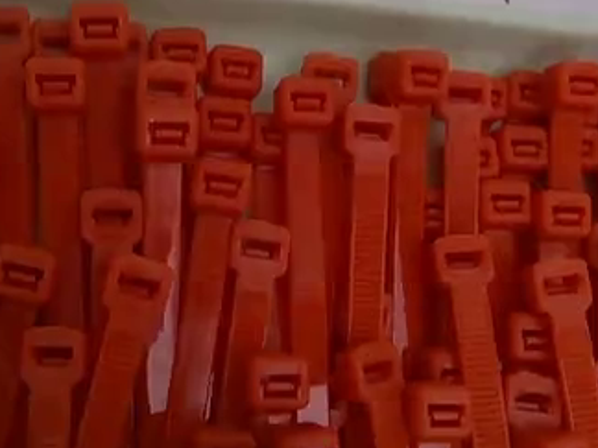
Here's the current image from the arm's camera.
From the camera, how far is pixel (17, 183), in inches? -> It's 4.2 inches away.
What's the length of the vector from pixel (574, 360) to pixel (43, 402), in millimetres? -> About 84 millimetres apart.
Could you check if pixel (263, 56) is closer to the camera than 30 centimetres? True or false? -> true
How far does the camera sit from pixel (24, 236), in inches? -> Looks like 4.1 inches.
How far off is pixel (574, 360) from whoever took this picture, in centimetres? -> I'd estimate 12.2 centimetres.
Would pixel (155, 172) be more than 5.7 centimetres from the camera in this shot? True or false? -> true
